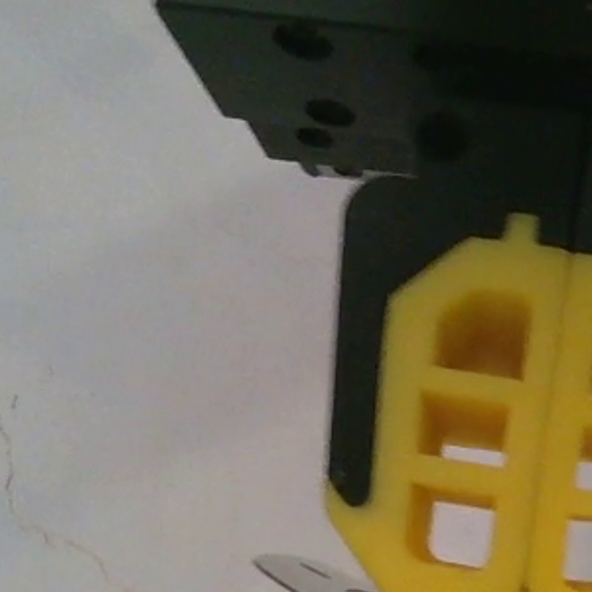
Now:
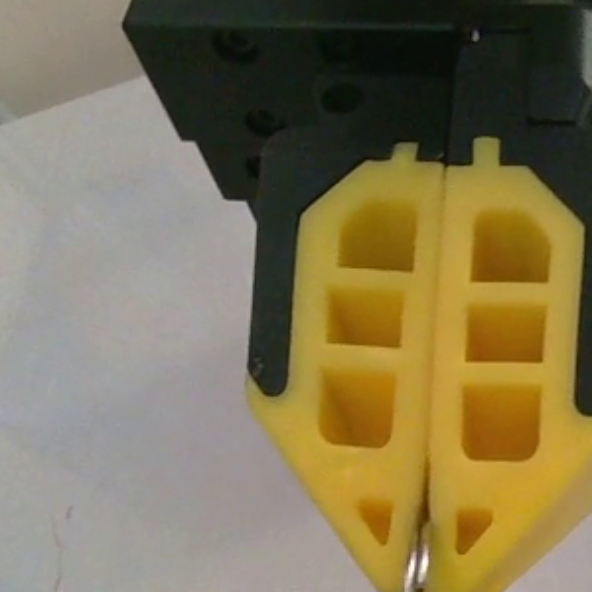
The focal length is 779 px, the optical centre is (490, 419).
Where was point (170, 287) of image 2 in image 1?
[111, 139]
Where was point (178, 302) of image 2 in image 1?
[122, 159]
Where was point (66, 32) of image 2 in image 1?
out of view
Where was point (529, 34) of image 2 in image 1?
moved
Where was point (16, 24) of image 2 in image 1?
out of view
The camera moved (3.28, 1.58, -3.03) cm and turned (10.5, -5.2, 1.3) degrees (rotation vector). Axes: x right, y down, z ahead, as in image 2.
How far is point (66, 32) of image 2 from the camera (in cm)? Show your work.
Same point in image 1: out of view, so can't triangulate
Depth by eye ≈ 67.3 cm
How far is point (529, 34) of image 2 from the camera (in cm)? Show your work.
Same point in image 1: it moved, so can't triangulate
Depth by eye ≈ 11.2 cm
